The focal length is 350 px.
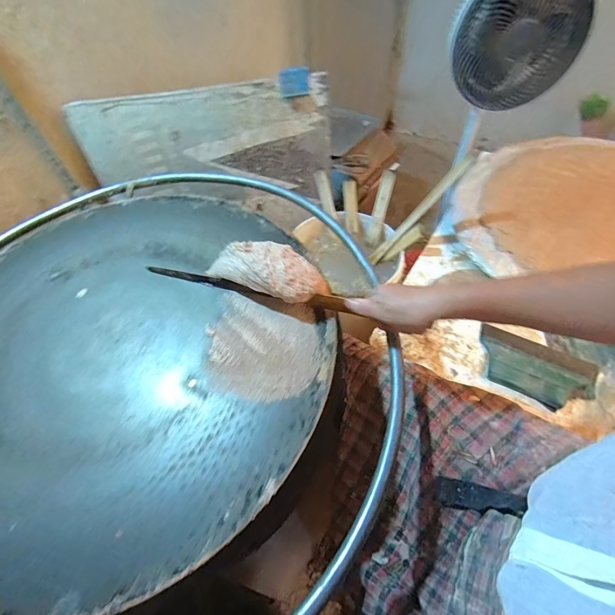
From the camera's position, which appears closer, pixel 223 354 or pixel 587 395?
pixel 223 354

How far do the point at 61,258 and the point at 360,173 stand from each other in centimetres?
90.7

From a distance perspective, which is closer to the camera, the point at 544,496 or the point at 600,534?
the point at 600,534

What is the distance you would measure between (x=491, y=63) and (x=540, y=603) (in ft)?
3.385

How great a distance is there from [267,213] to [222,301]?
576mm

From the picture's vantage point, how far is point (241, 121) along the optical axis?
86.6 centimetres

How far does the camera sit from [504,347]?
67.5cm

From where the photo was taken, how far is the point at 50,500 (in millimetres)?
388

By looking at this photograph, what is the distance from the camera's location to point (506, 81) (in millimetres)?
860

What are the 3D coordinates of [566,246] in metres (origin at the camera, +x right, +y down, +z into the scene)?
(0.562, -0.133, 0.757)

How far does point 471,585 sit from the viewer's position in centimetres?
35.6

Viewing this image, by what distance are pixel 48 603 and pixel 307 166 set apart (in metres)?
0.950

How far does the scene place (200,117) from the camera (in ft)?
2.751

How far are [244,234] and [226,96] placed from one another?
1.398 ft

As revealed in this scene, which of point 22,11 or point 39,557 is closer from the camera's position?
point 39,557

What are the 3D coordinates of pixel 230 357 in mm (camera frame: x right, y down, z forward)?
(-105, 69, 477)

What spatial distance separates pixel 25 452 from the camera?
42.1 cm

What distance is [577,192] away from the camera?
2.848ft

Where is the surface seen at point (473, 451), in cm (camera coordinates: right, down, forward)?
(22.9, 19.8, 48.0)

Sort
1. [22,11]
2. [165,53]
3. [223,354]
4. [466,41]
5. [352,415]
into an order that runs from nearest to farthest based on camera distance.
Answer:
[223,354] < [352,415] < [22,11] < [466,41] < [165,53]

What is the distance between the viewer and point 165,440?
1.372 ft

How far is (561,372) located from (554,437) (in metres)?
0.217

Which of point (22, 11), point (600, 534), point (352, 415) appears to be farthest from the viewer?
point (22, 11)
